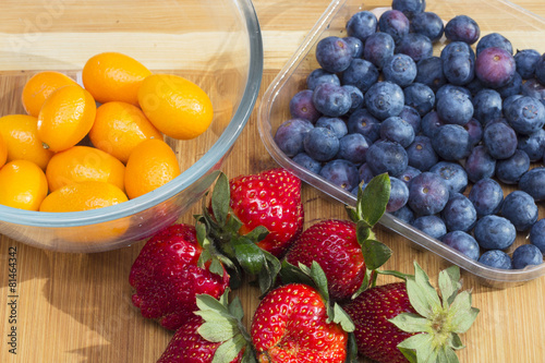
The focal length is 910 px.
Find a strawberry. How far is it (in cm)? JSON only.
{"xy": [412, 318], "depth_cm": 29.6}
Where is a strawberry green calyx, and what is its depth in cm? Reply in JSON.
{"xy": [237, 242], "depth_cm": 31.3}
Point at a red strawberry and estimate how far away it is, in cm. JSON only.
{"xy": [172, 276], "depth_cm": 31.5}
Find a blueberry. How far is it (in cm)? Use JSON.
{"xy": [427, 194], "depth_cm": 34.2}
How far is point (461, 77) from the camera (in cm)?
36.6
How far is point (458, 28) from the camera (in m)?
0.378
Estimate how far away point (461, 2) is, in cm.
38.7
